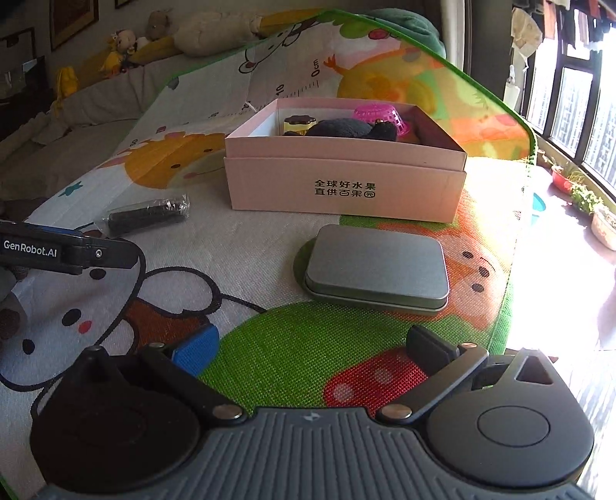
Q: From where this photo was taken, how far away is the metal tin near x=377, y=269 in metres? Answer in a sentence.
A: The camera is separated from the metal tin near x=377, y=269 by 0.171 metres.
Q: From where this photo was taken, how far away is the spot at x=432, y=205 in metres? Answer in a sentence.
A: The camera is separated from the spot at x=432, y=205 by 0.222 metres.
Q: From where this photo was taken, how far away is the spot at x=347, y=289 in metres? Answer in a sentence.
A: The camera is separated from the spot at x=347, y=289 by 0.162 metres.
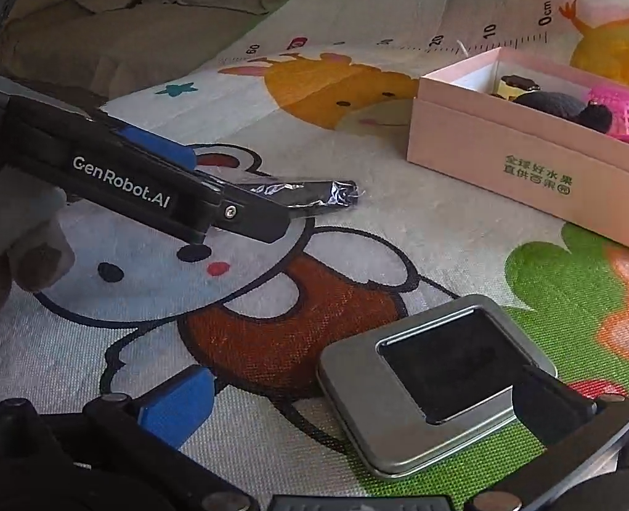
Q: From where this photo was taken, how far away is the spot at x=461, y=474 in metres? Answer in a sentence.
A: The camera is separated from the spot at x=461, y=474 by 0.151 metres.
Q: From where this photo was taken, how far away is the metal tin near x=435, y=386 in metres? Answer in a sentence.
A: The camera is separated from the metal tin near x=435, y=386 by 0.171 metres.
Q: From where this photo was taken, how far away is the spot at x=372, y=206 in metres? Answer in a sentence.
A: The camera is separated from the spot at x=372, y=206 by 0.295 metres.
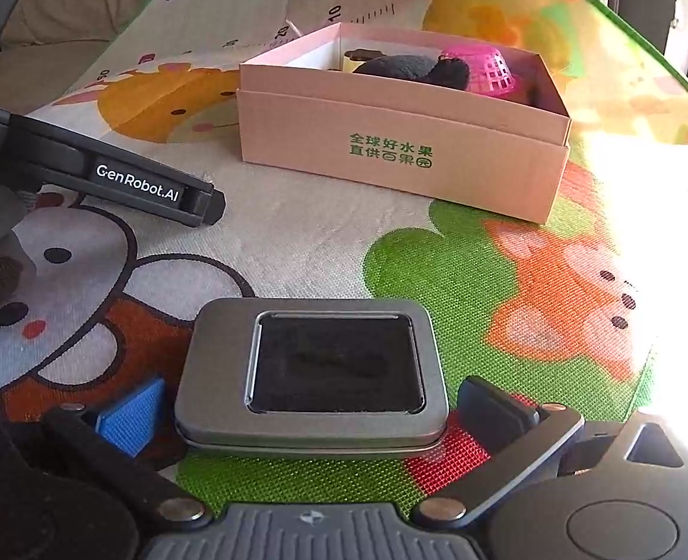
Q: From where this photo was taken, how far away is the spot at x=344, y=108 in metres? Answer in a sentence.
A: The camera is separated from the spot at x=344, y=108 by 0.238 metres.
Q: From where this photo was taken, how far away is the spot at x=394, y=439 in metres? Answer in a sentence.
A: The camera is separated from the spot at x=394, y=439 by 0.117 metres.
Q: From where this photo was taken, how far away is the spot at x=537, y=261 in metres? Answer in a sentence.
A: The camera is separated from the spot at x=537, y=261 by 0.222 metres.
